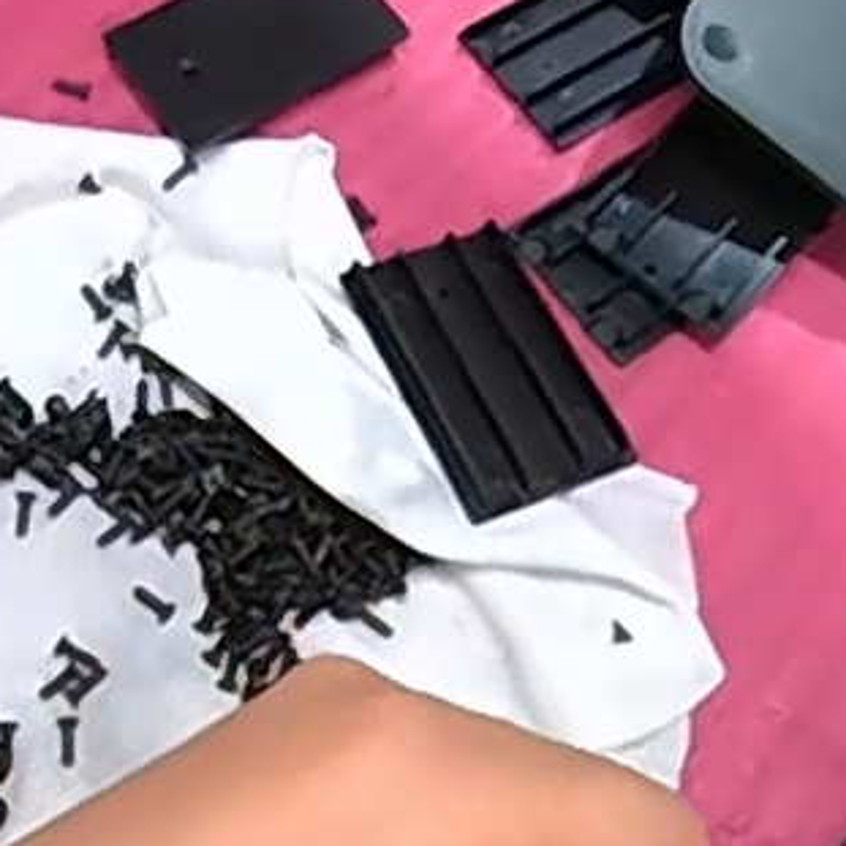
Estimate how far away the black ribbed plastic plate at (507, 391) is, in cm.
30.5
